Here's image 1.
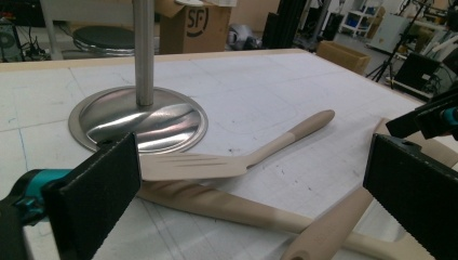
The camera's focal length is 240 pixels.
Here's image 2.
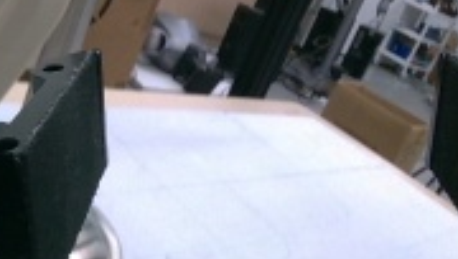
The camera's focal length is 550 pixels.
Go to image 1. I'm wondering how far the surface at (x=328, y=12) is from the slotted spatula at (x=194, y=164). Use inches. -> 155.8 inches
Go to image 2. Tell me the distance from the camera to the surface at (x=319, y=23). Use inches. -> 151.8 inches
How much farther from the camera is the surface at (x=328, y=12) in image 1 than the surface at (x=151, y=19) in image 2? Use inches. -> 48.9 inches
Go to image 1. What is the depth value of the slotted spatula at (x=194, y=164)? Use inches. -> 6.9 inches
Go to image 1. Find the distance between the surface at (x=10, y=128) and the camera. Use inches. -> 8.6 inches
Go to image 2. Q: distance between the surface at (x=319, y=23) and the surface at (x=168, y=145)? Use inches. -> 137.4 inches
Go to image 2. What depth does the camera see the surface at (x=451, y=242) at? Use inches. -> 24.0 inches
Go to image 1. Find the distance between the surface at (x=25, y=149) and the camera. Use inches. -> 7.9 inches
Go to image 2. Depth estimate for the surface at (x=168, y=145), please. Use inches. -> 20.5 inches
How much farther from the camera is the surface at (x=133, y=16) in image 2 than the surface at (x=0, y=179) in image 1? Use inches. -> 74.8 inches
